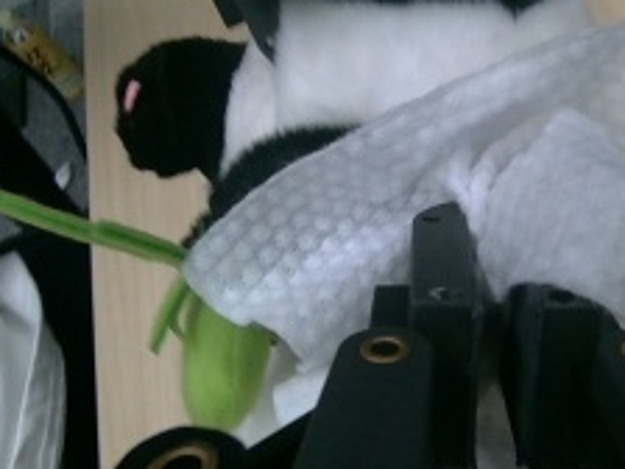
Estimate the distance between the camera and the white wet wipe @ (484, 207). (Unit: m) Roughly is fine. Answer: It's roughly 0.10 meters from the lens.
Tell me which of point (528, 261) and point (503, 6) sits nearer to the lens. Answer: That would be point (528, 261).
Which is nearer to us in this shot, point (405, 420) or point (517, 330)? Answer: Point (405, 420), I think.
